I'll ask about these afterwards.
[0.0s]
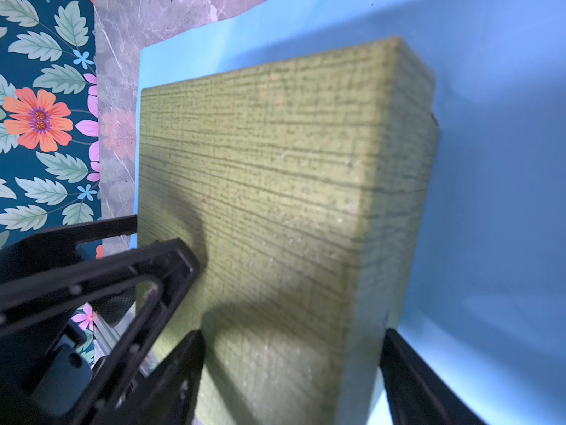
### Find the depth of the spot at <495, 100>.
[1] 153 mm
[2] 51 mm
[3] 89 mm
3

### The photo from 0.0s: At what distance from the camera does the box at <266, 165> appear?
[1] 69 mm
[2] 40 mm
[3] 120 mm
1

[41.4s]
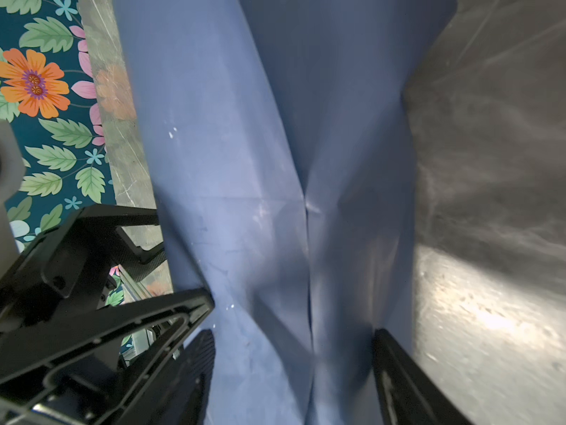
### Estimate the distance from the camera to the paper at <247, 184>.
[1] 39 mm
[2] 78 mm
2

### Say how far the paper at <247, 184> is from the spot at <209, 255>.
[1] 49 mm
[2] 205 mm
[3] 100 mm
1

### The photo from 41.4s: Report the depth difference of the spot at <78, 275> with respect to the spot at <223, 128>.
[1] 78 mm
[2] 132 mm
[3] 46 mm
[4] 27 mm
1

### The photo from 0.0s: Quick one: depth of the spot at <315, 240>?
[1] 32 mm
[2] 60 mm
2

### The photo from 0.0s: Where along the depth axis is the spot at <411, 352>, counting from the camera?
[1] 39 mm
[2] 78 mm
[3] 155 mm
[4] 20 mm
2

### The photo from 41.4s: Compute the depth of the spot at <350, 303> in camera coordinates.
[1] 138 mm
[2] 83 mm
2

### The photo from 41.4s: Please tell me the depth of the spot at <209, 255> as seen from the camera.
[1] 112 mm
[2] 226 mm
1

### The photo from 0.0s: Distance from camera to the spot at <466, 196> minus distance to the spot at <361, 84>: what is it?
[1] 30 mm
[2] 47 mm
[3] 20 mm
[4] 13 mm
2

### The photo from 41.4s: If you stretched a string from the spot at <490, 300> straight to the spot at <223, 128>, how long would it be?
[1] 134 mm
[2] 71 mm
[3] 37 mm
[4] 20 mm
1

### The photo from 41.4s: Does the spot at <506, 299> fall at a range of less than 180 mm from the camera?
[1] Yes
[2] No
1

